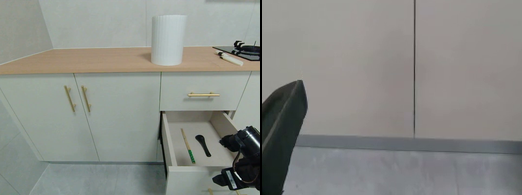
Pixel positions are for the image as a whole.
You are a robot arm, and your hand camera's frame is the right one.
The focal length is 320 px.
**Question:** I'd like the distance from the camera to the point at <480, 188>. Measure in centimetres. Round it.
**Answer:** 91 centimeters.

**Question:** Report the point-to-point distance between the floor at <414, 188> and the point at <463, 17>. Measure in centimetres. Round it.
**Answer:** 51 centimeters.

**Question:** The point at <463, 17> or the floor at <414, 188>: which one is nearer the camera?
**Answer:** The point at <463, 17>.

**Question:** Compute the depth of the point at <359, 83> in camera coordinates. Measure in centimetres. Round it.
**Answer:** 80 centimeters.

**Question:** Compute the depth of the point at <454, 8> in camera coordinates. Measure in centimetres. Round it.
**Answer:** 66 centimeters.

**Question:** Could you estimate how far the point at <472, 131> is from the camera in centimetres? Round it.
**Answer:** 87 centimeters.

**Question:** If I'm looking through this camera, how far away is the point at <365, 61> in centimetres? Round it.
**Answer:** 76 centimeters.

